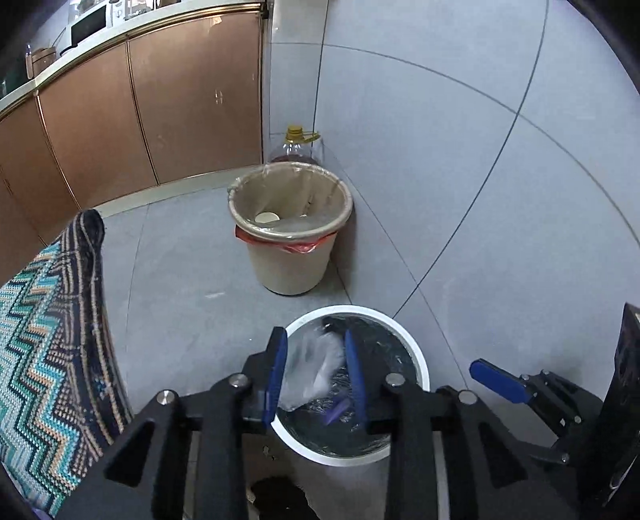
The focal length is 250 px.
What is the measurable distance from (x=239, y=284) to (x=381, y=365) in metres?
0.650

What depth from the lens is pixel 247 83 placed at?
25.10 inches

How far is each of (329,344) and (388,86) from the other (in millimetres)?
445

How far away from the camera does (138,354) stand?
51.7cm

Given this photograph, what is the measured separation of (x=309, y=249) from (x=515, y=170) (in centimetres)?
36.2

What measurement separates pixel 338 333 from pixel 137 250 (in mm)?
779

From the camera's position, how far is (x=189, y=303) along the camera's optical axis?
0.634 meters

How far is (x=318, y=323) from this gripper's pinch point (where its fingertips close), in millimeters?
257

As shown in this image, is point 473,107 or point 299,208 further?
point 299,208

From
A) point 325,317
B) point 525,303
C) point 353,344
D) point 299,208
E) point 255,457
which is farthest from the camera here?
point 299,208

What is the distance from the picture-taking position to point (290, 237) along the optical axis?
445 millimetres

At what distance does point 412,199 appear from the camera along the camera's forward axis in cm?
34.7

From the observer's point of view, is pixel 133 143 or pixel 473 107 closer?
pixel 473 107

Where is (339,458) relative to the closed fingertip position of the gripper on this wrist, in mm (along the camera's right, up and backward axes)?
(31, -209, -117)

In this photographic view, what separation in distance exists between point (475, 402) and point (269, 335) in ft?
1.940

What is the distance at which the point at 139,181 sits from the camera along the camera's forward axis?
0.770m

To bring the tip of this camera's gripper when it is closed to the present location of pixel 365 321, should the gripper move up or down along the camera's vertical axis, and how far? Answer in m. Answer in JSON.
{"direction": "down", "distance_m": 0.050}

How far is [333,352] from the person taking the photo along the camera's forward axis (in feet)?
1.295

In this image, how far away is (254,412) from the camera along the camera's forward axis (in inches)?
2.67

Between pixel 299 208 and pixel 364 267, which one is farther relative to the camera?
pixel 299 208

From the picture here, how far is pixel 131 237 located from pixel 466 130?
104.8cm

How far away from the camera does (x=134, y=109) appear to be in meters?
0.535

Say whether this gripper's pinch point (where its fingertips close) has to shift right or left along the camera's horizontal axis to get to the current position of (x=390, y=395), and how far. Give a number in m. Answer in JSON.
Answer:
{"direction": "right", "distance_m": 0.025}

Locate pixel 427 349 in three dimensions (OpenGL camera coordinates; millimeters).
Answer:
(190, -137, -372)

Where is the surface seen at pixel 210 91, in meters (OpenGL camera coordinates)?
(-0.358, 0.602, -0.614)

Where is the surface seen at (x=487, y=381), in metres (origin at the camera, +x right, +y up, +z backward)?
(0.130, -0.085, -0.138)

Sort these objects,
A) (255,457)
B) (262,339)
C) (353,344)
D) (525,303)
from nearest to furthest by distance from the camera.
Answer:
(353,344) → (525,303) → (255,457) → (262,339)
